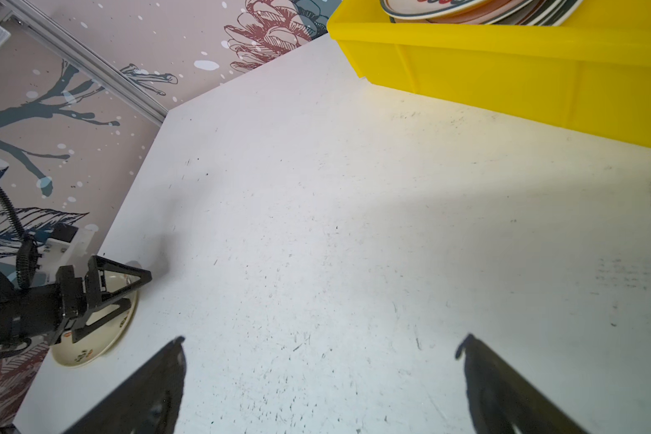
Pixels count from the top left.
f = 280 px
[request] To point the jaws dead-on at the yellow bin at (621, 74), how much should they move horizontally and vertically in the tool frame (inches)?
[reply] The offset is 7.1 inches right and 2.9 inches up.
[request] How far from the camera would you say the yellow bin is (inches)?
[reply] The depth is 6.8 inches.
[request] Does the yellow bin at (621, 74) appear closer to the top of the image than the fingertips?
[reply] Yes.
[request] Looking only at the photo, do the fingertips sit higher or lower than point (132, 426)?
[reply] The fingertips are higher in the photo.
